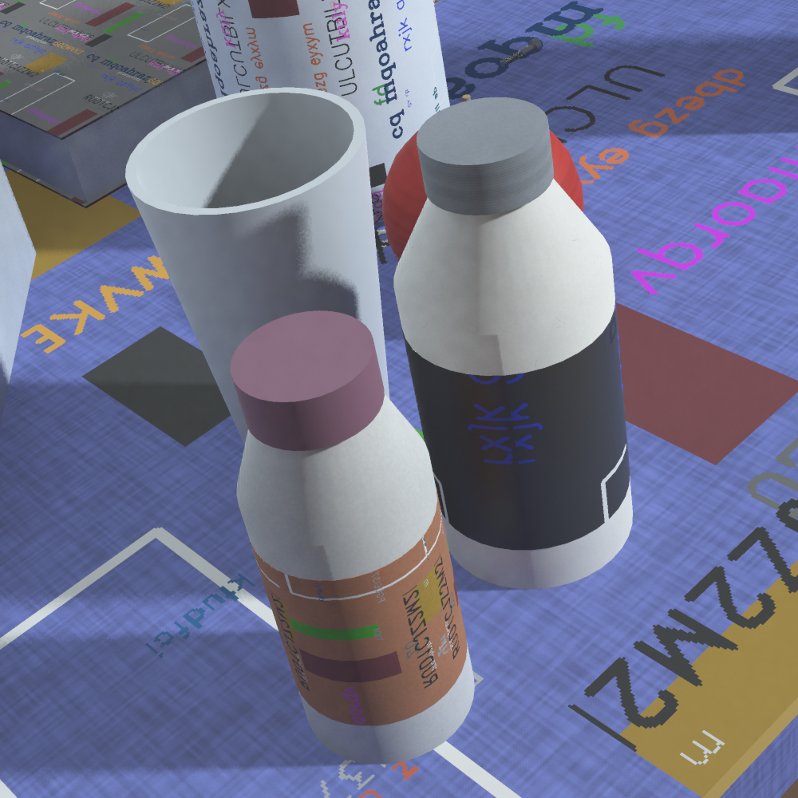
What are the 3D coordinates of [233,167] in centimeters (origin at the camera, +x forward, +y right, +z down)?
(41.6, -4.8, -6.7)

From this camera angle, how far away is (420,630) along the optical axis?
0.323 metres

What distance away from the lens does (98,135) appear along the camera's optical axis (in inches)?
22.45

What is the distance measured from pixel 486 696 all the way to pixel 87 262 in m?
0.267

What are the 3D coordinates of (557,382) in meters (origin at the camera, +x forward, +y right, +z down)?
(0.339, 0.037, -0.004)

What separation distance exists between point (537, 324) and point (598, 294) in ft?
0.060

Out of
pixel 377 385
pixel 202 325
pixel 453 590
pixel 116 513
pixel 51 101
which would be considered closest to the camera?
pixel 377 385

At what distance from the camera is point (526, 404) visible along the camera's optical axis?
0.341m

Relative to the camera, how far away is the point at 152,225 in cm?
37.5

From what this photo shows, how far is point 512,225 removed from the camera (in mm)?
323

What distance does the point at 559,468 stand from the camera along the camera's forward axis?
35.5cm

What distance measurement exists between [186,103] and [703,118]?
0.210 metres

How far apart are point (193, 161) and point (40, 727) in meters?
0.160

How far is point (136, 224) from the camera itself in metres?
0.561

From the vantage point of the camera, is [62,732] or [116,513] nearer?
[62,732]

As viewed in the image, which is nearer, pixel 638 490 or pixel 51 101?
pixel 638 490

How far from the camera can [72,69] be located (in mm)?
604

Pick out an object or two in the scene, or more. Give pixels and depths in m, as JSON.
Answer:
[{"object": "bottle", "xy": [349, 541], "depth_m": 0.299}, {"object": "bolt", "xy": [531, 47], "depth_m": 0.614}]
